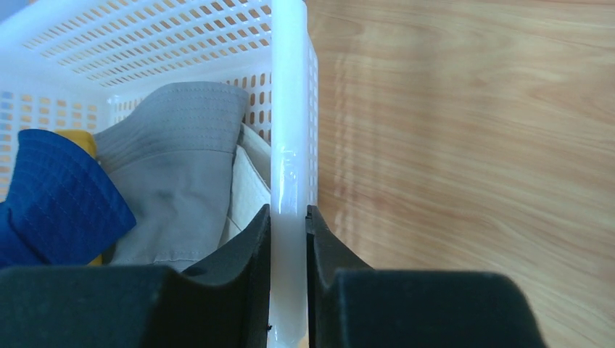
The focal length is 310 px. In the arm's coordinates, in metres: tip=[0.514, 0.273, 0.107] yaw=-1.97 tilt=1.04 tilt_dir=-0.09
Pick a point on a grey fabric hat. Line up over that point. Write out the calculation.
Grey fabric hat: at (165, 150)
Spot straight below the gripper: (352, 208)
Gap right in the picture ≈ -0.125 m
Gap up in the picture ≈ 0.044 m
Picture right, in the arm's axes = (cos(yaw), sin(yaw)) = (cos(-1.97), sin(-1.97)) = (-0.389, -0.921)
Picture up, in the arm's axes = (-sin(yaw), cos(yaw)) = (0.921, -0.389)
Move = gap right × picture right + gap up × picture up = -0.125 × (-0.389, -0.921) + 0.044 × (0.921, -0.389) = (0.089, 0.098) m
New position = tip + move = (0.514, 0.273) + (0.089, 0.098) = (0.603, 0.371) m
Distance to move = √(0.089² + 0.098²) = 0.132 m
Lined up before moving (within 0.02 m)? 0.132 ≥ 0.02, so no
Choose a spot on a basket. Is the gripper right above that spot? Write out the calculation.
Basket: at (95, 51)
Spot straight below the gripper: (352, 208)
Gap right in the picture ≈ -0.202 m
Gap up in the picture ≈ 0.135 m
Picture right, in the arm's axes = (cos(yaw), sin(yaw)) = (cos(-1.97), sin(-1.97)) = (-0.389, -0.921)
Picture up, in the arm's axes = (-sin(yaw), cos(yaw)) = (0.921, -0.389)
Move = gap right × picture right + gap up × picture up = -0.202 × (-0.389, -0.921) + 0.135 × (0.921, -0.389) = (0.203, 0.134) m
New position = tip + move = (0.514, 0.273) + (0.203, 0.134) = (0.717, 0.407) m
Distance to move = √(0.203² + 0.134²) = 0.243 m
Lined up (within 0.02 m)? 0.243 ≥ 0.02, so no
